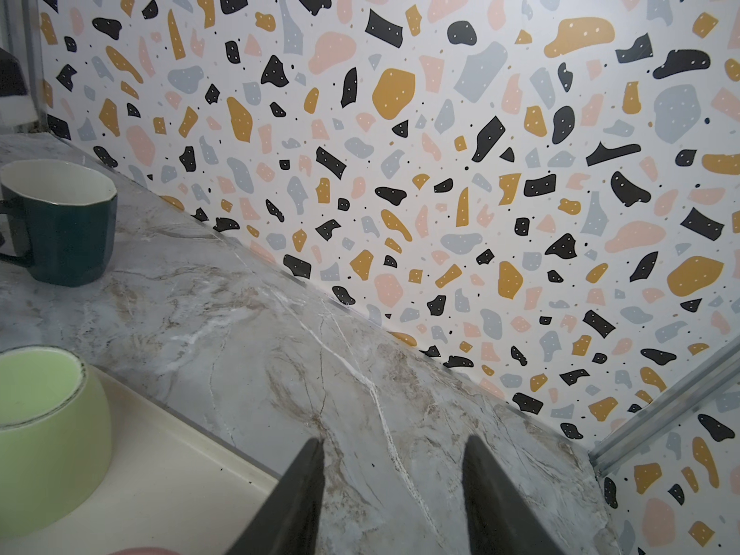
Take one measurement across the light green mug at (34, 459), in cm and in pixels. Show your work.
True size ≈ 12.3 cm
Edge pixels: (34, 346), (34, 530)
Apparent size = 530 - 346 = 184 px
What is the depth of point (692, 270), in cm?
45.4
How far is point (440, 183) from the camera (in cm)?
48.2
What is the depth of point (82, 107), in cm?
54.9
